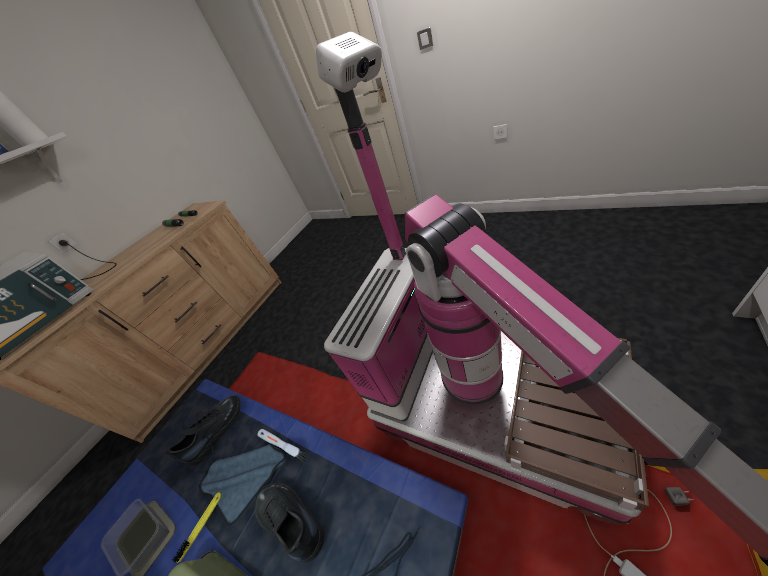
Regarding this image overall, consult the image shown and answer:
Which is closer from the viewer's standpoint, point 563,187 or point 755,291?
point 755,291

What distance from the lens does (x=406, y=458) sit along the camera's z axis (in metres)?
1.224

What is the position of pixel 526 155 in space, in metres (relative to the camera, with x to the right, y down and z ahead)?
(0.959, -0.892, 1.930)

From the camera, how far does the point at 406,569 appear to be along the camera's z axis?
68.9cm

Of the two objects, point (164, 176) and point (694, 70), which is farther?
point (164, 176)

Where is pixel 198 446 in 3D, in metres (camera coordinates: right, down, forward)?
(-0.673, 0.575, 1.039)

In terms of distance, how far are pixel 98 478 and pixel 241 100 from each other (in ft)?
9.329

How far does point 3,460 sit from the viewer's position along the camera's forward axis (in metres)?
1.521

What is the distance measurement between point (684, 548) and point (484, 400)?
0.659 metres

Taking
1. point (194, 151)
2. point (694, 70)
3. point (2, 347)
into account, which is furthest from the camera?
point (194, 151)

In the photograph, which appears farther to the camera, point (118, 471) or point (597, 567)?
point (118, 471)

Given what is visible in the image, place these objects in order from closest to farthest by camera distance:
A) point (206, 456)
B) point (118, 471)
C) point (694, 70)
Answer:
point (206, 456) < point (694, 70) < point (118, 471)

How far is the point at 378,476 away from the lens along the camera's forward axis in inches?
33.47

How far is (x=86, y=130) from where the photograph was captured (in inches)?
65.91

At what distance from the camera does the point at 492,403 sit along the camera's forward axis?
3.409 feet

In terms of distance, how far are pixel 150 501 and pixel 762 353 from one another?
7.707 feet

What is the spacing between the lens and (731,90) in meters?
1.372

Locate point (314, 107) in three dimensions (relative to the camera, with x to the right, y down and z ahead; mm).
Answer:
(-559, -1453, 2307)

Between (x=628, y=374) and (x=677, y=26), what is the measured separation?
181.6 cm

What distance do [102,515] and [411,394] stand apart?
3.902ft

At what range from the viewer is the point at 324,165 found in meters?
2.662

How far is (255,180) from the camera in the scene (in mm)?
2636

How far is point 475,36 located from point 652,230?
4.988ft
